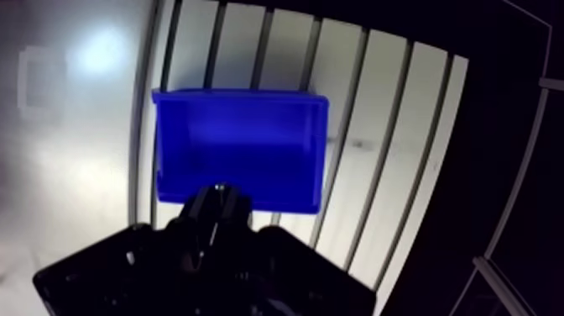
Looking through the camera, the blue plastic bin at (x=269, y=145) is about 34 centimeters away.
